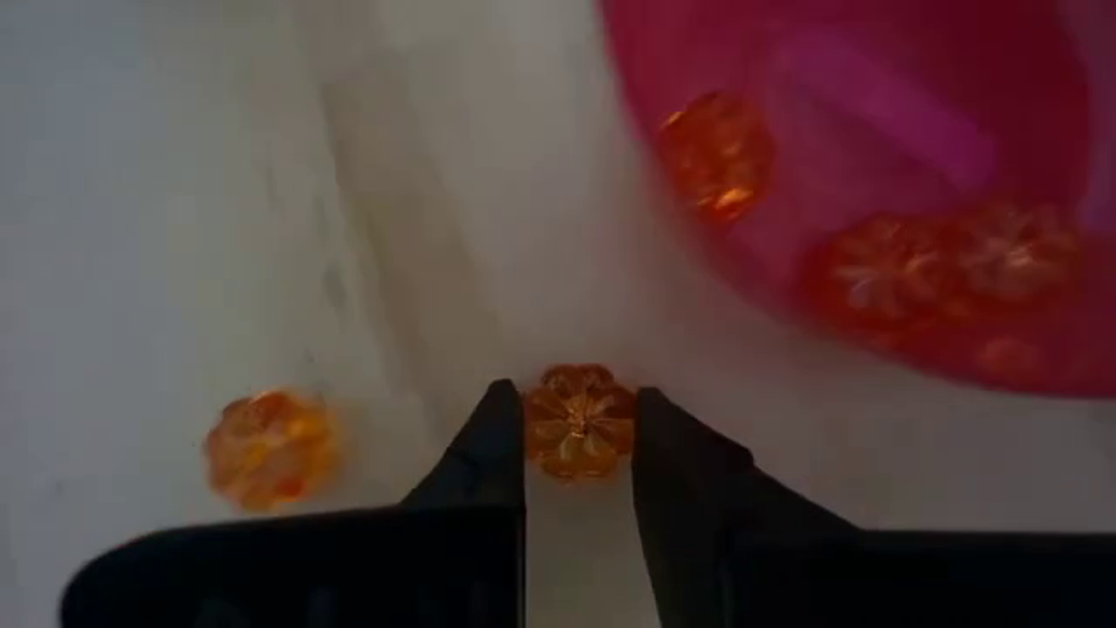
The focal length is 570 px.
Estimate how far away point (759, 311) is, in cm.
11.5
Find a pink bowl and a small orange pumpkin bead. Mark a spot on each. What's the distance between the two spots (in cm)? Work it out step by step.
Pink bowl: at (905, 332), depth: about 11.0 cm
Small orange pumpkin bead: at (578, 421), depth: about 10.8 cm
Difference in the image plane: about 6.7 cm
Depth difference = 11.0 - 10.8 = 0.2 cm
Distance = sqrt(difference in the image plane^2 + depth difference^2) = sqrt(6.7^2 + 0.2^2) = 6.7 cm
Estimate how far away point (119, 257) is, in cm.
12.4
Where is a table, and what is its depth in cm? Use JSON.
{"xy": [157, 208], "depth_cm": 12.5}
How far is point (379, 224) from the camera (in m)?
0.121
